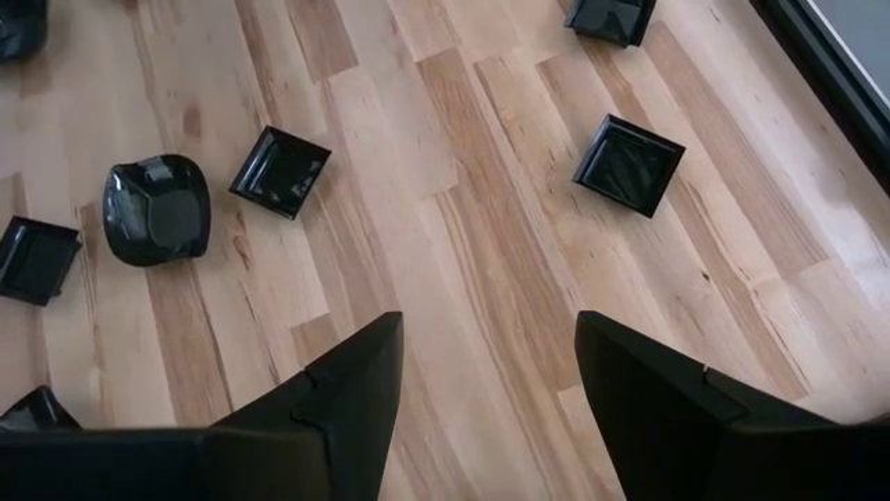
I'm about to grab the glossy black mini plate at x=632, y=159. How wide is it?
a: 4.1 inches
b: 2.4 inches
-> b
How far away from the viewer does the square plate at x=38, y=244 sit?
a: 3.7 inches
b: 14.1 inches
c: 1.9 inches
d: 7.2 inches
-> b
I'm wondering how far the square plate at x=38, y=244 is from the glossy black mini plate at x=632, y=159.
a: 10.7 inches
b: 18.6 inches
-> b
